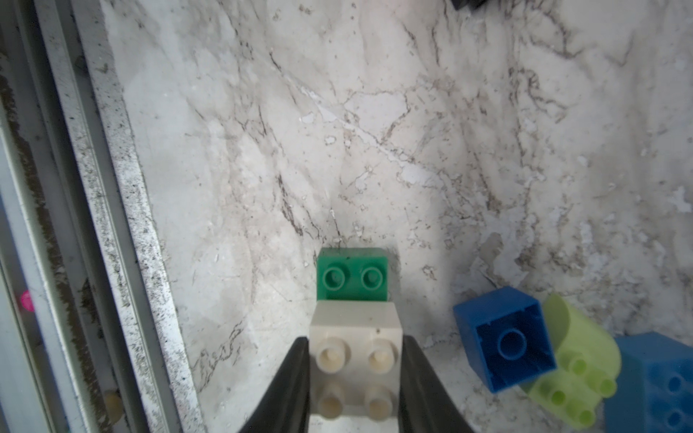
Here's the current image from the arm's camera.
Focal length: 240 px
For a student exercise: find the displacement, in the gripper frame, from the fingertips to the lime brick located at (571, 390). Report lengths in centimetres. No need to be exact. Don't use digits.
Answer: ten centimetres to the right; three centimetres down; zero centimetres forward
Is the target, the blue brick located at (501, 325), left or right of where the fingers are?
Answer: right
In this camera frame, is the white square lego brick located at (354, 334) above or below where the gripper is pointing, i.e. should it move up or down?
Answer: up
